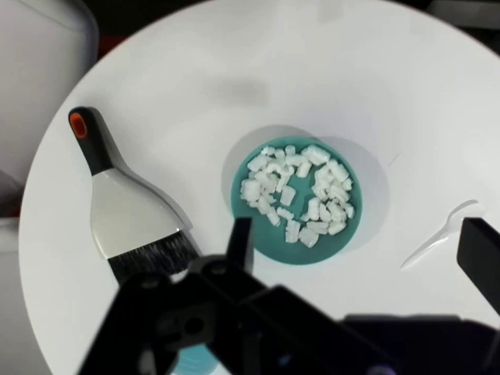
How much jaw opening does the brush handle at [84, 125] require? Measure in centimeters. The brush handle at [84, 125]: about 3.4 cm.
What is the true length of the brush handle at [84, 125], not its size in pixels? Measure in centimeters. It's 9.5 cm long.
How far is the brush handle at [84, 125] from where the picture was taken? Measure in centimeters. 54.4 cm or so.
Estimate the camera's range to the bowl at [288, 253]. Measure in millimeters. Maybe 572 mm.
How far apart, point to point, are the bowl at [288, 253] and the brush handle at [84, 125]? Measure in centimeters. Looks like 34.6 cm.
